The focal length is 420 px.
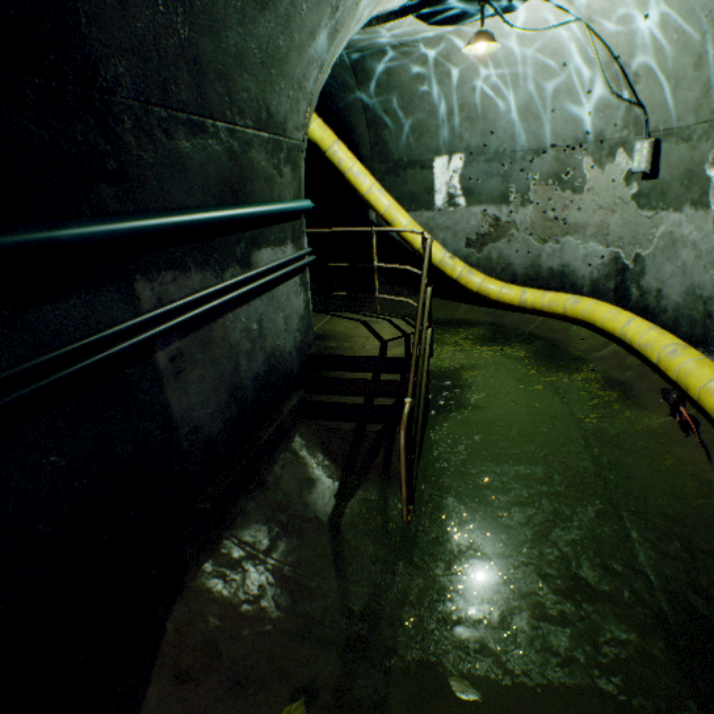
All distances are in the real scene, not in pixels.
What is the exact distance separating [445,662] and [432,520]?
1.19 m

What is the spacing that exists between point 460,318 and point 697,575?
606cm

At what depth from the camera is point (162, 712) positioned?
2.18 m

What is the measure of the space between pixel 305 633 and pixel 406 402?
5.34 ft

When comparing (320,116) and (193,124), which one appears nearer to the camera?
(193,124)

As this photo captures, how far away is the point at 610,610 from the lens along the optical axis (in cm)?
278

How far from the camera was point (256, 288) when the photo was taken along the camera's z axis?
3509 millimetres

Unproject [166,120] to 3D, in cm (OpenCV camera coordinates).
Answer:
(-110, -137, 246)

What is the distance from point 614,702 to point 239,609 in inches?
87.9

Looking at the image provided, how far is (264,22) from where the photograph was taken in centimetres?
293

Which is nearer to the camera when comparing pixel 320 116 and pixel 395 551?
pixel 395 551

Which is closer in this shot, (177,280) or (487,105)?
(177,280)

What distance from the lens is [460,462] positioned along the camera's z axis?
14.5 ft

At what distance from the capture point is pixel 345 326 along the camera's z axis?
585 centimetres

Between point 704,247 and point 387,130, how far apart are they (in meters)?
5.70

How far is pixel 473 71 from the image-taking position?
657cm

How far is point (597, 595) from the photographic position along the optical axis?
9.50ft

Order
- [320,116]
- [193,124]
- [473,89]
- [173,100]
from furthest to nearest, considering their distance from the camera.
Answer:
[320,116]
[473,89]
[193,124]
[173,100]

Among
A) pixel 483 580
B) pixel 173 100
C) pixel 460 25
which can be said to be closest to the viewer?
pixel 173 100

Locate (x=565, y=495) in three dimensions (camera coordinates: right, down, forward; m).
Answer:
(1.93, 1.28, 3.83)

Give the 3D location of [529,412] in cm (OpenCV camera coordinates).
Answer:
(219, 70, 523)

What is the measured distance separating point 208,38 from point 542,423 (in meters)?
4.82

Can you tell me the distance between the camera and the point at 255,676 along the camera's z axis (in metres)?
2.43
